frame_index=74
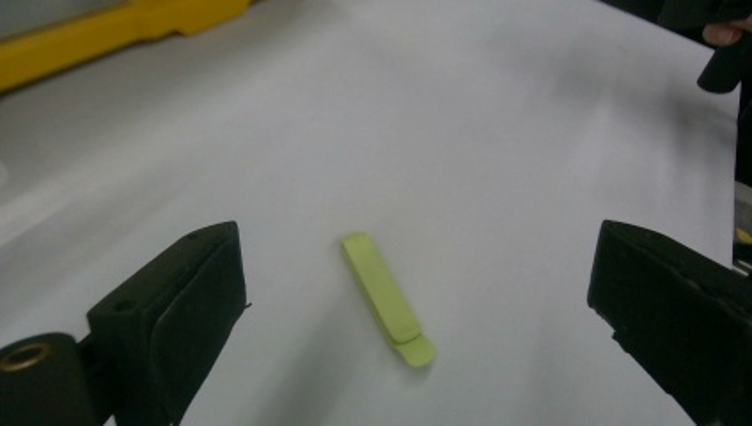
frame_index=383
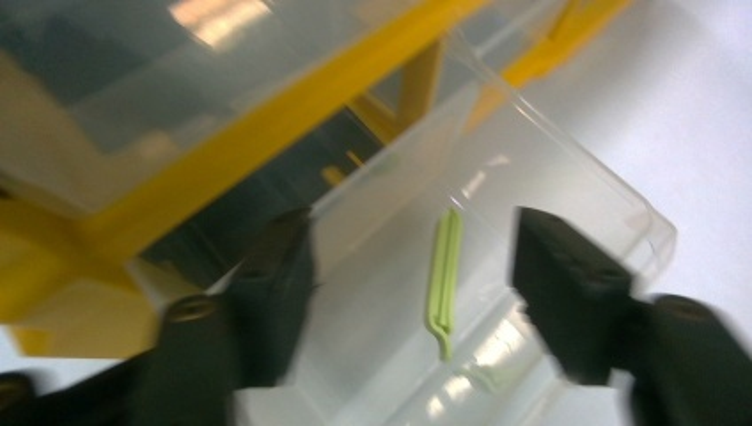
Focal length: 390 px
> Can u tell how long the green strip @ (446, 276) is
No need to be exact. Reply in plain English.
It comes to about 0.06 m.
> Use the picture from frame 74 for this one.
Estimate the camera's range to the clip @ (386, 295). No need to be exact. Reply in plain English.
It's 0.17 m away.
